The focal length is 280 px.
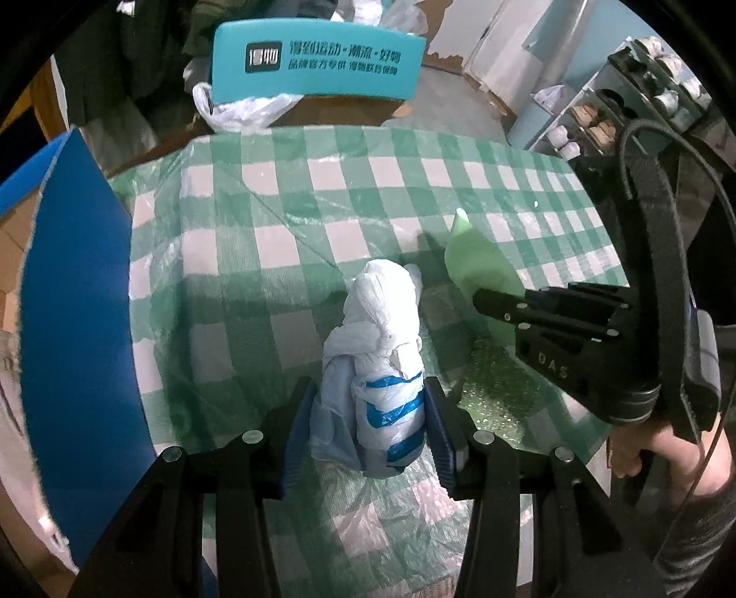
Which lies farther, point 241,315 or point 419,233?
point 419,233

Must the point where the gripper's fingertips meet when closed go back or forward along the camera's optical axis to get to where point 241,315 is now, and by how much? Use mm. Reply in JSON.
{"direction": "forward", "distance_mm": 35}

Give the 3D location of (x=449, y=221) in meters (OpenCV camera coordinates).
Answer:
(0.080, -0.086, 0.256)

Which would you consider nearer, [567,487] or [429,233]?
[567,487]

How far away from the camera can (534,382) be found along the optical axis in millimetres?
212

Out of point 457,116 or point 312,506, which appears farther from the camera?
point 457,116

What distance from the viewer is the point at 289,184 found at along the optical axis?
0.210m

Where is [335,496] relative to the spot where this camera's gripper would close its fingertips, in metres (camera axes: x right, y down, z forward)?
(-0.019, 0.081, 0.017)

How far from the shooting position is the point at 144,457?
11.1 centimetres

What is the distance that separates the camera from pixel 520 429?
19.6cm

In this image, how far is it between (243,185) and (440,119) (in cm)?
111.0

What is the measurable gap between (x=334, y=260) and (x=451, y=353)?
115mm

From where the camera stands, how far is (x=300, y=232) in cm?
20.3

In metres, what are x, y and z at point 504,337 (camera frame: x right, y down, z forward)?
(0.113, 0.022, 0.210)

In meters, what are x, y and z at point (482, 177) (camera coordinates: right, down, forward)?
(0.137, -0.157, 0.287)

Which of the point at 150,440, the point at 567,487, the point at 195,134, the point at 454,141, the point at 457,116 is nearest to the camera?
the point at 567,487

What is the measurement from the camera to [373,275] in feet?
0.383

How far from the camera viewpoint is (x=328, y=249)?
0.680ft

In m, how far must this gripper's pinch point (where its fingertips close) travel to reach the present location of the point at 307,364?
0.057

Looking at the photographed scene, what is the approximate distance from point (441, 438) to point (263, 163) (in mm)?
233

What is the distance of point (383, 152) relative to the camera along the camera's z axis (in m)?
0.246

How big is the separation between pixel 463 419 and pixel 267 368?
12.0 cm

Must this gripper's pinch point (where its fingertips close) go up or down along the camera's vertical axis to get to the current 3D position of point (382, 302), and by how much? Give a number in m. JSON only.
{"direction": "up", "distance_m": 0.038}

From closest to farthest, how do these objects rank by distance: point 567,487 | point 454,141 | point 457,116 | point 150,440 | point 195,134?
point 567,487
point 150,440
point 454,141
point 195,134
point 457,116

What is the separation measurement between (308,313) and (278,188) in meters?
0.107

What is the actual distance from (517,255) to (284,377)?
263mm

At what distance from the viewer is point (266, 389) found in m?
0.157
